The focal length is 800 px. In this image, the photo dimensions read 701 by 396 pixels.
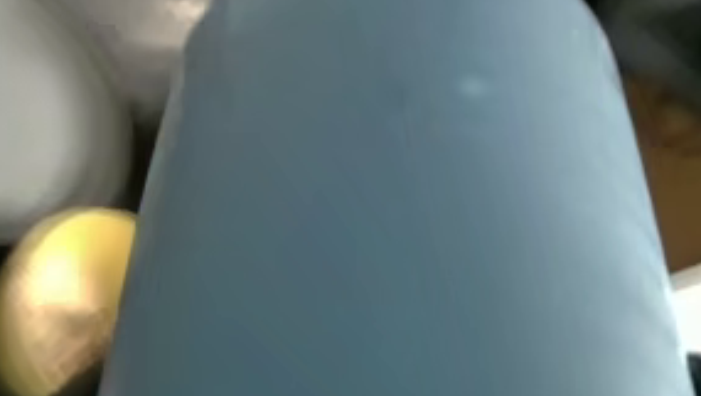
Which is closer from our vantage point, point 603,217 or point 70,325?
point 603,217

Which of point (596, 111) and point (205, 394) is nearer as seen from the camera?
point (205, 394)

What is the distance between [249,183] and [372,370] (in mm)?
25

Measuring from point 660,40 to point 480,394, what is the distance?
6.20 inches

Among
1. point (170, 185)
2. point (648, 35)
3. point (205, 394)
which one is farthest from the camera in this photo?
point (648, 35)

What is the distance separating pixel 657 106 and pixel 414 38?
0.141 metres

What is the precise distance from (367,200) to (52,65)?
0.540 meters

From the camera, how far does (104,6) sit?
0.572 metres

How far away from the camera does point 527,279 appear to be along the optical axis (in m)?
0.074

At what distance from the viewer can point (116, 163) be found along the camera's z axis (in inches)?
22.74

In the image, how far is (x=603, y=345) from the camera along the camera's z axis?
73 mm

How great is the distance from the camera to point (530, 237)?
0.251 ft

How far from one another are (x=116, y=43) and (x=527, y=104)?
0.536 metres

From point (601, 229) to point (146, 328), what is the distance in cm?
4.6

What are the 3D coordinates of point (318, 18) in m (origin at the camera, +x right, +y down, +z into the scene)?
(-0.004, -0.021, 0.094)

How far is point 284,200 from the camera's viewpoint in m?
0.079

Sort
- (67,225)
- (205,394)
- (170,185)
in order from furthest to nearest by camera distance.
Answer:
(67,225)
(170,185)
(205,394)

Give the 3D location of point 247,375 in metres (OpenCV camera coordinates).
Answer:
(-0.008, 0.015, 0.069)

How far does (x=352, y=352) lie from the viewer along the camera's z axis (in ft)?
0.223

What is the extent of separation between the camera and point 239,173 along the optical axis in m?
0.084

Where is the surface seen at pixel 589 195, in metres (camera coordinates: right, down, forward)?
(0.025, 0.000, 0.084)

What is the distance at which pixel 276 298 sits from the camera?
7.3 cm
